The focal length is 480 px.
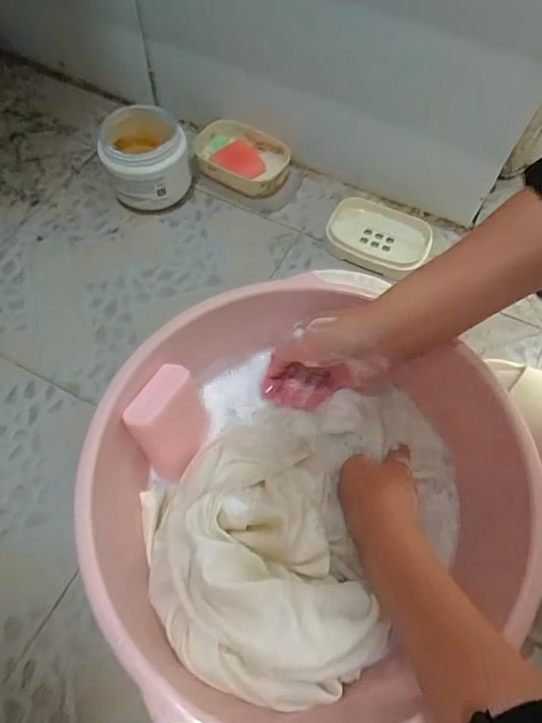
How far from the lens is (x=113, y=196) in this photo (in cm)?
59.9

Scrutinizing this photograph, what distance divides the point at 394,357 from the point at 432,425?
3.89 inches

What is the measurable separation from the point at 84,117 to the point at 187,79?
180 mm

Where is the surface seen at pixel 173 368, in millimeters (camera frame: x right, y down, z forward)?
(-76, 5, 373)

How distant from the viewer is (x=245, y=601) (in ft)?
0.91

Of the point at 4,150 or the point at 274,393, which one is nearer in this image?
the point at 274,393

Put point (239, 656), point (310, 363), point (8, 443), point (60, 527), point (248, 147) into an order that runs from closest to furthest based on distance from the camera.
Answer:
point (239, 656)
point (310, 363)
point (60, 527)
point (8, 443)
point (248, 147)

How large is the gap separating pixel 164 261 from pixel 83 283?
9.5 cm

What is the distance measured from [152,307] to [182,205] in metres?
0.16

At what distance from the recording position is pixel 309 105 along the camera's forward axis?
21.97 inches

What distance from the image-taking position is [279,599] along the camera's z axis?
0.915ft

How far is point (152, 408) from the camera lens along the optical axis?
352mm

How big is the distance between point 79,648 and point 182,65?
2.102 feet

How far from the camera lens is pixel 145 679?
26.6 cm

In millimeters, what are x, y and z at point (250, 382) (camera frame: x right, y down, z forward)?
(-19, 20, 438)

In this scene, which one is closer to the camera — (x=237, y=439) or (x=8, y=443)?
(x=237, y=439)

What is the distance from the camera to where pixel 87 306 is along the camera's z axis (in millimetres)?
534

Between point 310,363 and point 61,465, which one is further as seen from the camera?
point 61,465

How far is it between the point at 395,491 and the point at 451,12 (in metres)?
0.43

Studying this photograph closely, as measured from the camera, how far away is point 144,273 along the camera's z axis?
0.56 meters

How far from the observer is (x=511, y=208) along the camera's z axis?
298mm

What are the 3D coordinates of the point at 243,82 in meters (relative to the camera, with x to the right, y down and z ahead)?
(-0.034, -0.343, 0.588)

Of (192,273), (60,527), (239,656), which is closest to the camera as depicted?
(239,656)
